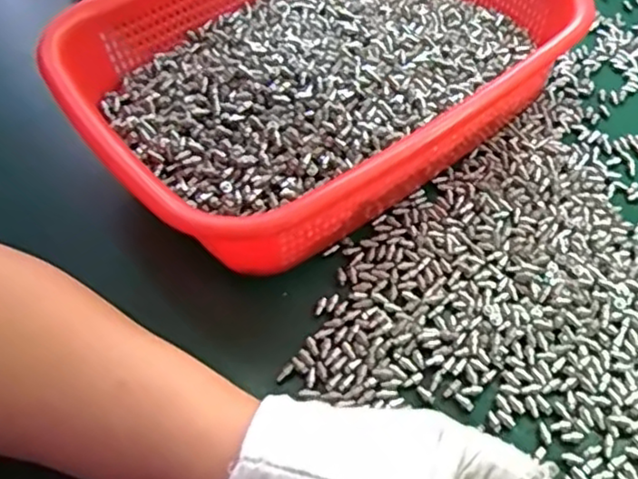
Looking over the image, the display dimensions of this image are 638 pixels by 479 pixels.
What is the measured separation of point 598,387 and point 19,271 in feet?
0.859

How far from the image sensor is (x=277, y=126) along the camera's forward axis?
36.3cm

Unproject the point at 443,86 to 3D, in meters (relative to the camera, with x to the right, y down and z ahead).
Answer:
(0.077, -0.095, 0.394)

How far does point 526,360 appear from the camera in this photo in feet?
1.033

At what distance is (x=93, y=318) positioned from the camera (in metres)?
0.285

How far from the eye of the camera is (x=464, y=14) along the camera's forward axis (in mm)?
435

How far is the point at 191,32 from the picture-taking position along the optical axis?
42.6 centimetres

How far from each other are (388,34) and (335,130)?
0.089 meters

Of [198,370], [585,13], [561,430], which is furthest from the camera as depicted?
[585,13]

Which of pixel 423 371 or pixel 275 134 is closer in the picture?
pixel 423 371

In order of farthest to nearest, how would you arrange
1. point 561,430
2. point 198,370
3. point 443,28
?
point 443,28 → point 561,430 → point 198,370

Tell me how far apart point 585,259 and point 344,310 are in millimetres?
132

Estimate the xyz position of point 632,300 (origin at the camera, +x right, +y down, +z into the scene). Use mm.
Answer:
(163, 32, 325)

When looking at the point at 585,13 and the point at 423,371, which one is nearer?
the point at 423,371

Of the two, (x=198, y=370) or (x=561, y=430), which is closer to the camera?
(x=198, y=370)

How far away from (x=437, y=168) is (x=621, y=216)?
0.360 ft

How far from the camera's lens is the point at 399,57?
39.5 centimetres

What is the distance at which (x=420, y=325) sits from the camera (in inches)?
13.00

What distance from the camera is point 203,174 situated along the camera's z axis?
0.364 m

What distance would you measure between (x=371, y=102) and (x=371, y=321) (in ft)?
0.414

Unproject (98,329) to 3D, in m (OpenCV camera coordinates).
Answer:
(-0.084, 0.034, 0.281)

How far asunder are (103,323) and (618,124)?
320 millimetres

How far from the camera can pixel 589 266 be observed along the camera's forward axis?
33.4 centimetres
